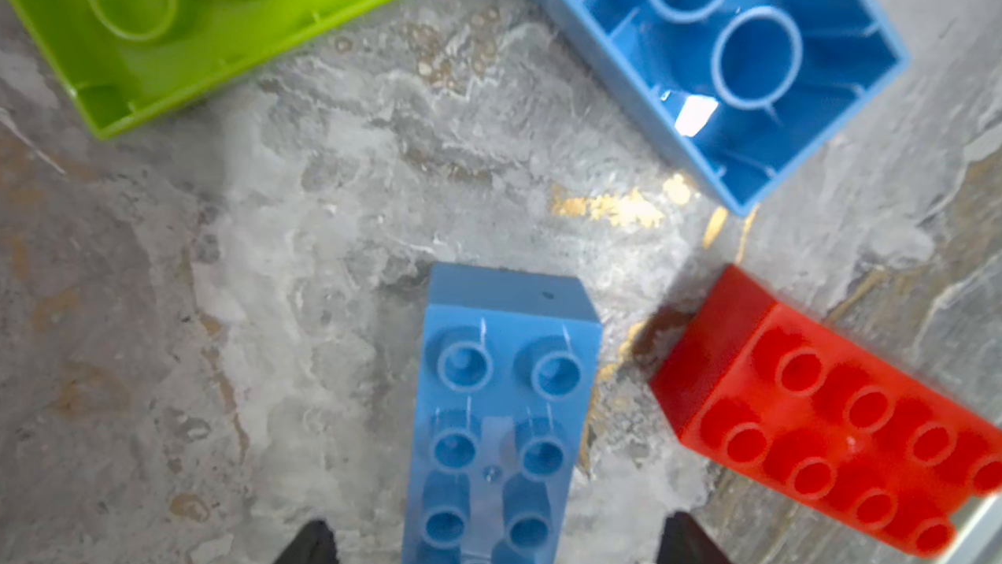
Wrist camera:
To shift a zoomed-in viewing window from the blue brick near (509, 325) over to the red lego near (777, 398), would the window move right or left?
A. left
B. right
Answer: B
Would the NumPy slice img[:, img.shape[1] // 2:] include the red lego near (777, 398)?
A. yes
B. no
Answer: A
